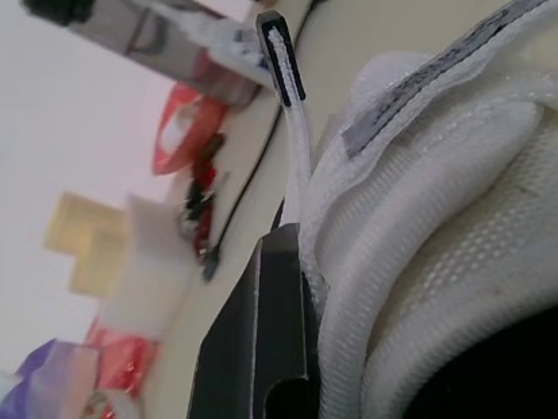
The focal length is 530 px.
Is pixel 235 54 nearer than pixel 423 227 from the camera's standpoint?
No

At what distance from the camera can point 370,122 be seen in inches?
2.55

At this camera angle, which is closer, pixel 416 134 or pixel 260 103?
pixel 416 134

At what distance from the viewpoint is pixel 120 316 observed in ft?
1.639

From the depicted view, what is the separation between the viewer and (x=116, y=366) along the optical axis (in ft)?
1.746

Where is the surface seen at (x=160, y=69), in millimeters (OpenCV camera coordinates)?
(-111, -130, 492)

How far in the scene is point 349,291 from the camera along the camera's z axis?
2.31 inches

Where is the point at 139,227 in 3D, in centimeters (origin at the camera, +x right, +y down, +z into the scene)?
(-13.7, 1.8, 52.1)

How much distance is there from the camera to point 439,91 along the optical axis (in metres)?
0.062

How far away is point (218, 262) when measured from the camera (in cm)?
45.7

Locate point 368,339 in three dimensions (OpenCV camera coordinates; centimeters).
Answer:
(1.0, 1.4, 5.8)

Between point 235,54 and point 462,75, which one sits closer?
point 462,75

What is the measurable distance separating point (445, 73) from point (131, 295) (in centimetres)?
46.7

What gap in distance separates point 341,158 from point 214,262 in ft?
1.320

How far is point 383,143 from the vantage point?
0.063 m

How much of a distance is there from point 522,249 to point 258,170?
0.410m

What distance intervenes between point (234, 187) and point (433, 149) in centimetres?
43.9

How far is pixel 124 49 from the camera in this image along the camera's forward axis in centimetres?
47.2

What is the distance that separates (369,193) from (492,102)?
0.058 feet

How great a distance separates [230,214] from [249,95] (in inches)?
5.36

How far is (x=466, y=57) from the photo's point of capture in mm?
64
